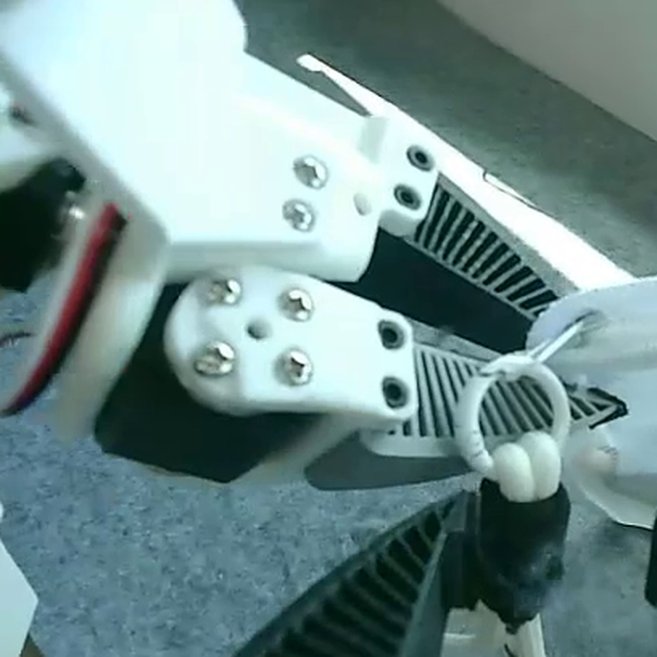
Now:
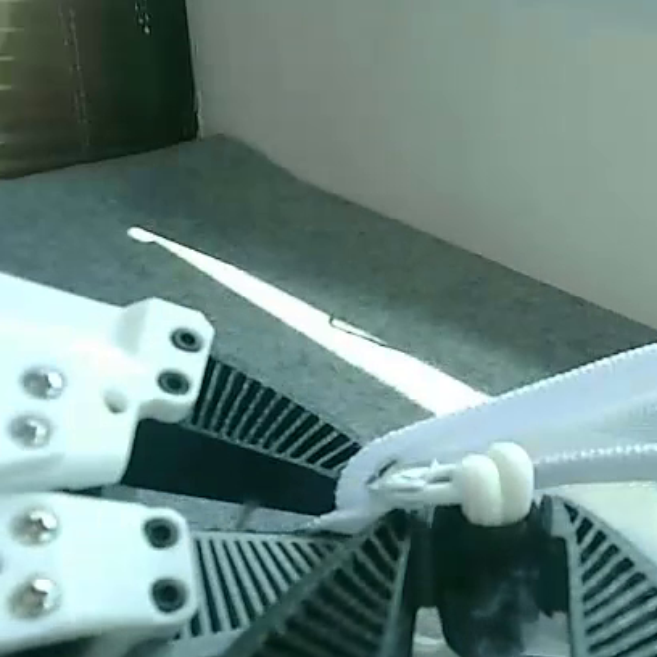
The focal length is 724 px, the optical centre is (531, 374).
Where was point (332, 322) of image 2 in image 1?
[485, 177]
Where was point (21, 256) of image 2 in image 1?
hidden
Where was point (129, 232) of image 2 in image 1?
[300, 59]
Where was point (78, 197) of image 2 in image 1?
[256, 15]
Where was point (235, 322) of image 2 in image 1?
hidden
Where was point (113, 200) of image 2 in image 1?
[289, 23]
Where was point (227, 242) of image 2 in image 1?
[392, 81]
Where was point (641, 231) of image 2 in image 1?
out of view
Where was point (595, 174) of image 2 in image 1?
out of view
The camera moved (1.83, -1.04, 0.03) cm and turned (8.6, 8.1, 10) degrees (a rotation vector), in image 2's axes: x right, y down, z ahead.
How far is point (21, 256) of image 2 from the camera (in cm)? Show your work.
In image 1: hidden, so can't triangulate
Depth by eye ≈ 52.1 cm
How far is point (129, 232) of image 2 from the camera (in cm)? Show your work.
In image 1: (300, 59)
Lens distortion: small
Without the rotation = (300, 59) rotated by (-8.6, -8.1, -10) degrees = (152, 219)
Shift in x = 152 - 129 = 23 px
Pixels from centre = 152 - 531 = -379 px
Depth = (focal length × move right - pixels from centre × move ahead) / shift = (724 × 1.83 - (-379) × 0.03) / 23 = (1324.92 - (-11.37)) / 23 = 1336.29 / 23 = 58.1 cm
